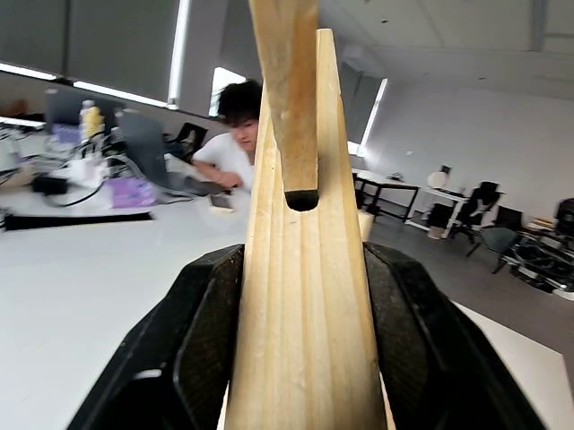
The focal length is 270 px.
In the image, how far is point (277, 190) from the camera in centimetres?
10.0

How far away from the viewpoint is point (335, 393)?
0.226 ft

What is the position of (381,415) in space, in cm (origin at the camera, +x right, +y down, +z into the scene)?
(2.1, 4.5, 6.7)

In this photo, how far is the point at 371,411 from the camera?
0.07 metres

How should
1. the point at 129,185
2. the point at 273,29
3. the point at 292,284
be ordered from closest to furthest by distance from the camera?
the point at 273,29 < the point at 292,284 < the point at 129,185

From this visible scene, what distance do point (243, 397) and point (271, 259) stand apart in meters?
0.04

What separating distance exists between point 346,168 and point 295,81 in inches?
1.85

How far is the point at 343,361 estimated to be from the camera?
0.237ft

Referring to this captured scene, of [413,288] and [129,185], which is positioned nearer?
[413,288]

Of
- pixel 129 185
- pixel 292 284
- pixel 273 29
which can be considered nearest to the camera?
pixel 273 29

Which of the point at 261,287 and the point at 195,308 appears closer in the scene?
the point at 195,308

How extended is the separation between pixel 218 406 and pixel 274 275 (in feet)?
0.12

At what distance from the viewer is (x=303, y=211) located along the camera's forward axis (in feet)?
0.31

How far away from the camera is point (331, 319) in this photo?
0.08 metres

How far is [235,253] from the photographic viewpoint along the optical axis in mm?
86

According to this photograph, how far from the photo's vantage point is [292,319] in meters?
0.08

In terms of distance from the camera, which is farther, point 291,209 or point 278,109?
point 291,209

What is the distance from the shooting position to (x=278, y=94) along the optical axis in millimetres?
62

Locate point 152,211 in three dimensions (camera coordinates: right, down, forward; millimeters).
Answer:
(-425, -61, 809)

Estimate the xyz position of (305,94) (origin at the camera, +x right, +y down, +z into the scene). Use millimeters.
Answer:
(2, -32, 62)

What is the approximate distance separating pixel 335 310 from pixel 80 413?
0.195ft
